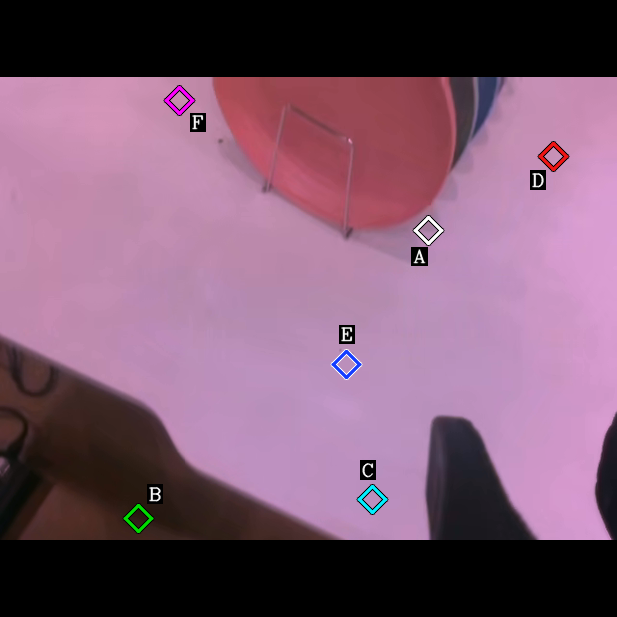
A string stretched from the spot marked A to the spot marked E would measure 0.149 m.
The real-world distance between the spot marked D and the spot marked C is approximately 0.370 m.
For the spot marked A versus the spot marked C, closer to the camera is the spot marked C.
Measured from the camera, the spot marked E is 0.449 m away.
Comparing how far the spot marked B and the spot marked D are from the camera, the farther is the spot marked B.
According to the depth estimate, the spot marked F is 0.553 m from the camera.
